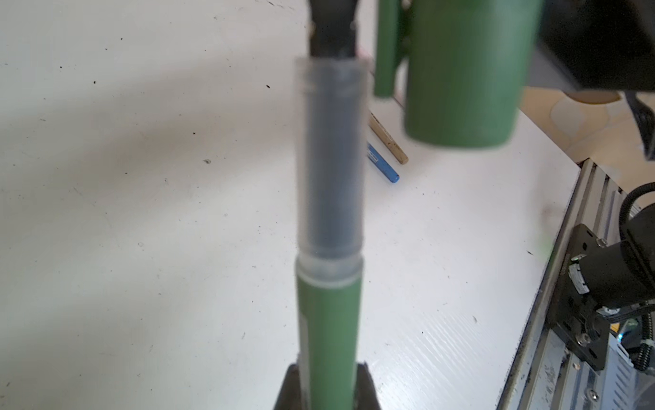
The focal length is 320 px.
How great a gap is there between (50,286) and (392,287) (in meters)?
0.254

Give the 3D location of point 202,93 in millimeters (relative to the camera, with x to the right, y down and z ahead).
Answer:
(-125, -105, 321)

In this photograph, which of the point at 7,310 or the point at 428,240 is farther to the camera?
the point at 428,240

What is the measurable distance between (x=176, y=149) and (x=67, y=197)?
84 millimetres

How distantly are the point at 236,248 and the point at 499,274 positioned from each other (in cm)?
28.9

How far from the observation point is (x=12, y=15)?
0.281 metres

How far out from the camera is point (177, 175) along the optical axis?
0.269 m

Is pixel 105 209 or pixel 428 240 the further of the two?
pixel 428 240

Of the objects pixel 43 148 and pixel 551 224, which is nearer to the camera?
pixel 43 148

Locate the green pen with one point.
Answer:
[329, 302]

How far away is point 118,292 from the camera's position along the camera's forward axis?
214mm

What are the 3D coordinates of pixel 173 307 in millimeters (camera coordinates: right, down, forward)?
(-106, 66, 223)

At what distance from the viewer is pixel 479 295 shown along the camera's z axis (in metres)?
0.335

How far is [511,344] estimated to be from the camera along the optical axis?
32.1 cm

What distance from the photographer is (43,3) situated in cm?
29.9

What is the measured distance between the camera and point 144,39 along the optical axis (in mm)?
325

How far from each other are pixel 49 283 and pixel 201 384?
0.113 metres

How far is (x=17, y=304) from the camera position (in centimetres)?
19.2
